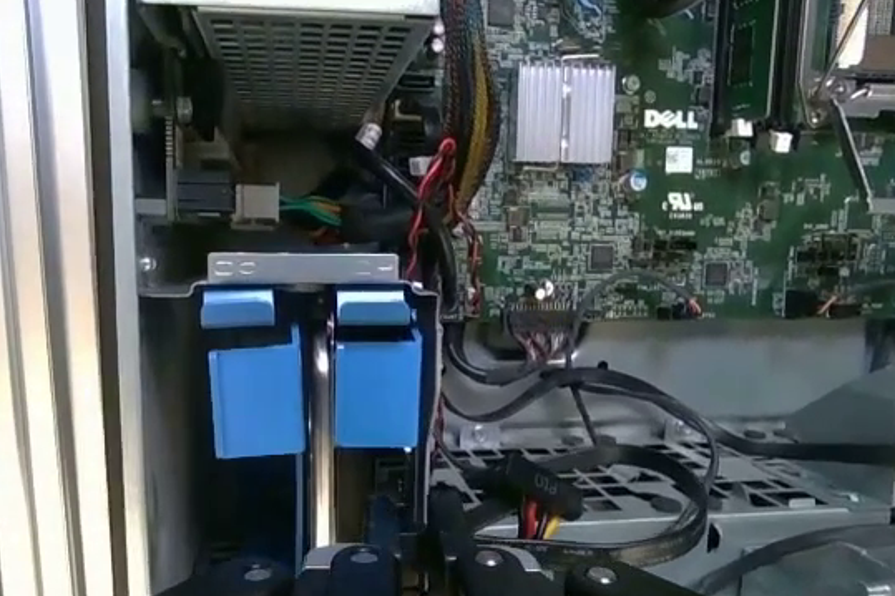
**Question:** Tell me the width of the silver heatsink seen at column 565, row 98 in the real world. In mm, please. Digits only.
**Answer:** 45

